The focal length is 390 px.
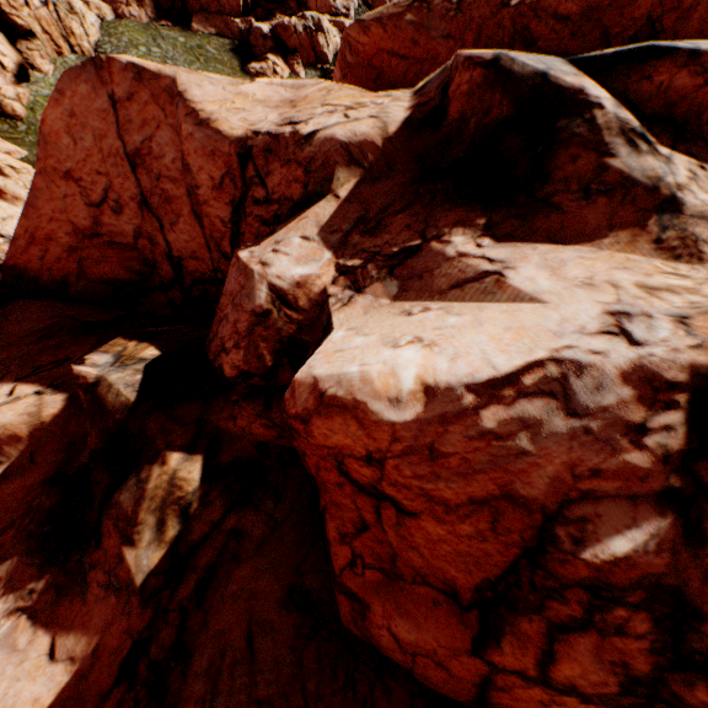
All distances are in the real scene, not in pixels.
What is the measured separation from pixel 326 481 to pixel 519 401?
4404mm

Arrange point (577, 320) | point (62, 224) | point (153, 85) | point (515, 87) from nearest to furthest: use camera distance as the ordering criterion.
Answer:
point (577, 320), point (515, 87), point (153, 85), point (62, 224)

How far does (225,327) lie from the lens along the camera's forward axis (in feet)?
39.1

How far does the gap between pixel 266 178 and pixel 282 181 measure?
3.21ft

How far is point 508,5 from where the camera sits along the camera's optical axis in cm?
1737

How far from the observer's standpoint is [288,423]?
28.1ft

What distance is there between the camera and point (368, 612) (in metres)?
8.27

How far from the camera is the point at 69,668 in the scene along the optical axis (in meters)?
8.55

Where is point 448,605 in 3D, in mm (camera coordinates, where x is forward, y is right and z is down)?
(7395, 1773, 4765)

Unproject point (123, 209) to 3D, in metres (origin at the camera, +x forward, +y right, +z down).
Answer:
(19.20, -11.32, -7.07)

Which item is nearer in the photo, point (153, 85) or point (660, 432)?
point (660, 432)

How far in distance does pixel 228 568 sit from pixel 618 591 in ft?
26.0

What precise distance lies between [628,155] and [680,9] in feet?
26.0

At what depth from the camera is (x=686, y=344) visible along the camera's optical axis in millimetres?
6825

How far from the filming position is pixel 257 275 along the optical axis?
1102cm

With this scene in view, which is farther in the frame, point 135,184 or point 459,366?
point 135,184

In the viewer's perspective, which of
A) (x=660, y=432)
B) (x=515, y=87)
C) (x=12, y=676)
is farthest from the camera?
(x=515, y=87)

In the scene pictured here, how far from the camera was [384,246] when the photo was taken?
11.9 meters

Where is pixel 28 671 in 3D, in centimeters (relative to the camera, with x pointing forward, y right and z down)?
(859, -734, 717)

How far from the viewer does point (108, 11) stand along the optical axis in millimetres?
48455

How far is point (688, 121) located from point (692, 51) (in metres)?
1.83

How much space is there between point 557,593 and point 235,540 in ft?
23.4

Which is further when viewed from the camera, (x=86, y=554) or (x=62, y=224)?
(x=62, y=224)
